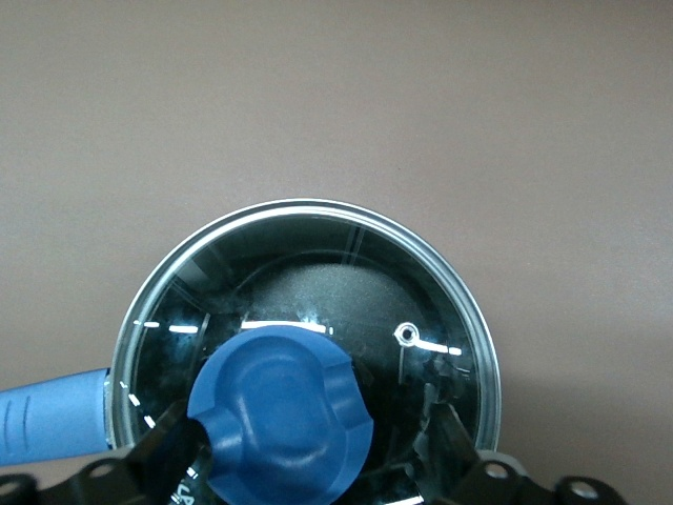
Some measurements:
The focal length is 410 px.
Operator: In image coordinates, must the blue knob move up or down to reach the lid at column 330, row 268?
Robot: up
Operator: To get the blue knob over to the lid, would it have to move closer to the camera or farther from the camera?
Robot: farther
